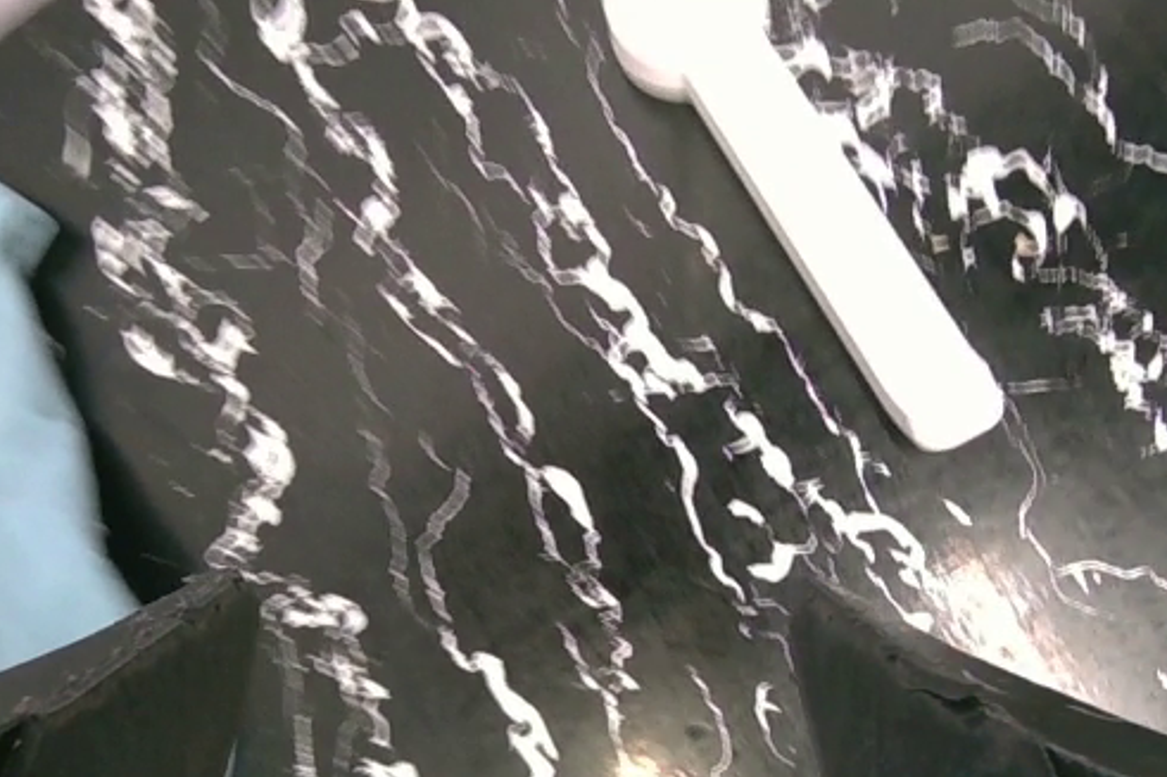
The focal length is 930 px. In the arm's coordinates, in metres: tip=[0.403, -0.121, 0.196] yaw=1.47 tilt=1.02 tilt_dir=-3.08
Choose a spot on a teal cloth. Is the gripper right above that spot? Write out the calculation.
Teal cloth: at (34, 585)
Spot straight below the gripper: (660, 601)
Offset right in the image ≈ -0.237 m
Offset up in the image ≈ 0.002 m
Image right, in the arm's axes = (cos(yaw), sin(yaw)) = (cos(1.47), sin(1.47)) = (0.101, 0.995)
Image up, in the arm's axes = (-sin(yaw), cos(yaw)) = (-0.995, 0.101)
Move = offset right × image right + offset up × image up = -0.237 × (0.101, 0.995) + 0.002 × (-0.995, 0.101) = (-0.026, -0.236) m
Goal = tip + move = (0.403, -0.121) + (-0.026, -0.236) = (0.377, -0.357) m
Length of the move = √((-0.026)² + (-0.236)²) = 0.237 m
Lined up (within 0.02 m)? 0.237 ≥ 0.02, so no
